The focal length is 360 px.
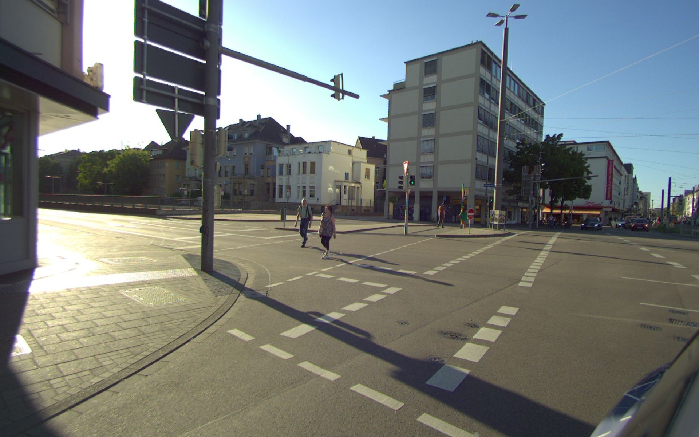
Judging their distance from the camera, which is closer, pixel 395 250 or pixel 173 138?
pixel 173 138

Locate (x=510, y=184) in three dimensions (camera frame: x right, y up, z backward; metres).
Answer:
(22.53, 3.92, -49.06)

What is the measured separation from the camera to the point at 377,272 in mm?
8560

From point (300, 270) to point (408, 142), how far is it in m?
39.3

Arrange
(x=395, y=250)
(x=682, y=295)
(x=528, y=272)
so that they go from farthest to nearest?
(x=395, y=250) > (x=528, y=272) > (x=682, y=295)

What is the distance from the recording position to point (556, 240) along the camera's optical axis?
17456 mm

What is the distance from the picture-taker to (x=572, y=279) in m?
8.08

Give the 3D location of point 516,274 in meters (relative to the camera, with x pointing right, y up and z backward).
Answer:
(4.04, -1.37, -8.49)

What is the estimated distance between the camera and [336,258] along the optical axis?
10689mm

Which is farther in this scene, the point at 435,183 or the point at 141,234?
the point at 435,183

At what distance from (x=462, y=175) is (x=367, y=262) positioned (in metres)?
33.8

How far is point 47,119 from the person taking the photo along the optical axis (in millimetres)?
8375

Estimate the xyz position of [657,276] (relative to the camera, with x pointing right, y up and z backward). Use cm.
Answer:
(751, -143, -868)

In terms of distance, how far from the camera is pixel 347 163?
61.3 meters

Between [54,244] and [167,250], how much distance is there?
10.9 feet

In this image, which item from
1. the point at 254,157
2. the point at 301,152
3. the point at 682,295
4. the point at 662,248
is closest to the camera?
the point at 682,295

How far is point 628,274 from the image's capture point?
8878mm

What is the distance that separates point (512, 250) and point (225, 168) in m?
69.6

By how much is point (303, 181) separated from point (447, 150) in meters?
24.4

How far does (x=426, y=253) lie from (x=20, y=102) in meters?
10.8

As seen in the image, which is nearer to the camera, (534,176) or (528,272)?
(528,272)

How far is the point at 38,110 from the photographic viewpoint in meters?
7.44

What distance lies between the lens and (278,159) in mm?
62093
